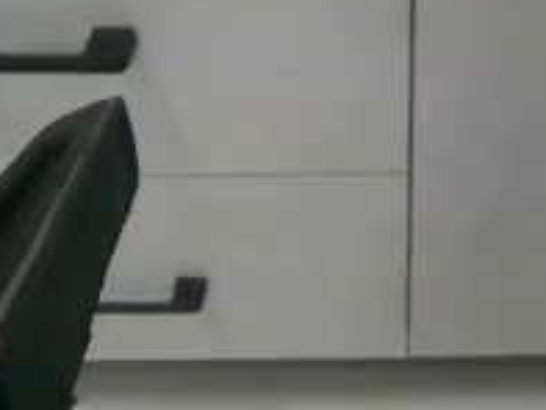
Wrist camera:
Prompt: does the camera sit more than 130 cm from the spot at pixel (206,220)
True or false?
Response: False

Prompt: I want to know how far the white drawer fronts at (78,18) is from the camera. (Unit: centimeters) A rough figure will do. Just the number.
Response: 43

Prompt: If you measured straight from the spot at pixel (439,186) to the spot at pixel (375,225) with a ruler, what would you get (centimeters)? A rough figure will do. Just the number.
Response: 5

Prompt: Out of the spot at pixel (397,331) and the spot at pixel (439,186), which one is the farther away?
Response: spot at pixel (397,331)

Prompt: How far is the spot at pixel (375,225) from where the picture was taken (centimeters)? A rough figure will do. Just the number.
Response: 55

